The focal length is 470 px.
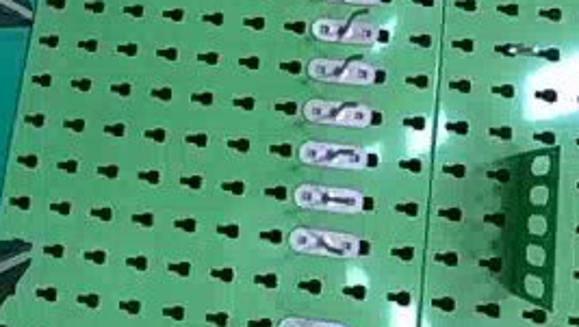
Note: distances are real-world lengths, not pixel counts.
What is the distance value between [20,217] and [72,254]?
81 mm

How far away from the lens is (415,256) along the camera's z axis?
0.577 meters

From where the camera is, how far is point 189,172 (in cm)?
56.2

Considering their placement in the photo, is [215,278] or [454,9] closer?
[215,278]

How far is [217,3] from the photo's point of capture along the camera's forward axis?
57.8 cm

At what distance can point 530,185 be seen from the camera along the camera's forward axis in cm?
56.0

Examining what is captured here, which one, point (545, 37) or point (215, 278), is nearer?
point (215, 278)

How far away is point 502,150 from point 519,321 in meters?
0.198

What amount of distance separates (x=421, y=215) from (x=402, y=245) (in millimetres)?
43

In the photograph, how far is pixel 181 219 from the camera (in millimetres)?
559

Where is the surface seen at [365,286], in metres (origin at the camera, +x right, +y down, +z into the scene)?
(0.086, 0.144, 0.572)

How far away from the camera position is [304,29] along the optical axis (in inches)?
23.28

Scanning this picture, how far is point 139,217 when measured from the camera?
0.565 metres

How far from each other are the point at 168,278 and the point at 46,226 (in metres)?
0.163

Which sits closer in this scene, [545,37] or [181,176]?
[181,176]

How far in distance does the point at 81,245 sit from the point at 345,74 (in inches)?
15.18

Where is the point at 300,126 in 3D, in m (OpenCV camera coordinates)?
(0.011, -0.045, 0.576)

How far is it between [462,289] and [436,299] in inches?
1.27

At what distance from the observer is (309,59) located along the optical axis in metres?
0.582

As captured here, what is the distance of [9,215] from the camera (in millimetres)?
545

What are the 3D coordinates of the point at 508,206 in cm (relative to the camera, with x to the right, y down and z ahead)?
(25.5, 5.0, 58.7)
